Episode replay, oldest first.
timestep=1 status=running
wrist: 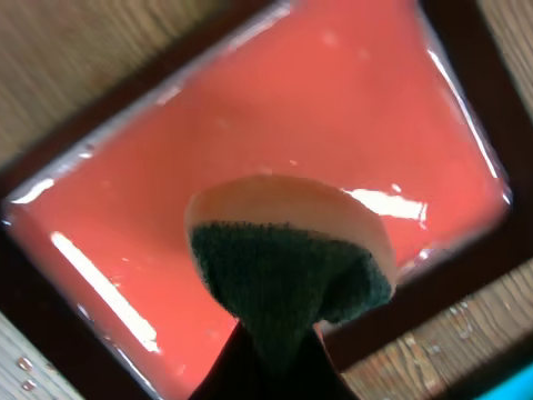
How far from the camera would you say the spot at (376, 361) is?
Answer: 24.1 cm.
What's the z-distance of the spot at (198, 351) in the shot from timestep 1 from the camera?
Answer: 23.0 cm.
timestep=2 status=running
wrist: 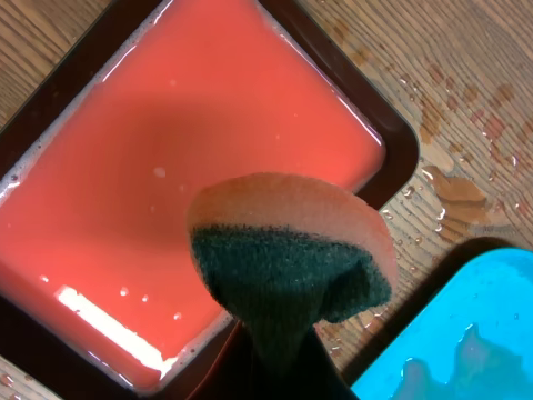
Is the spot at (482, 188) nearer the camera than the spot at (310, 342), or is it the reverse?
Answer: The spot at (310, 342).
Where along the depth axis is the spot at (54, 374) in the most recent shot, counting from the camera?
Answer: 23.2 cm.
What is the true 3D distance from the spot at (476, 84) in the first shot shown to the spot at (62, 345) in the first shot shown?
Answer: 26.1 cm.
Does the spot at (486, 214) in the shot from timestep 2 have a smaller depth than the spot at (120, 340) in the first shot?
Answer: No.
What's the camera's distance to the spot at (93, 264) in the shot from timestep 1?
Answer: 21.4 cm.
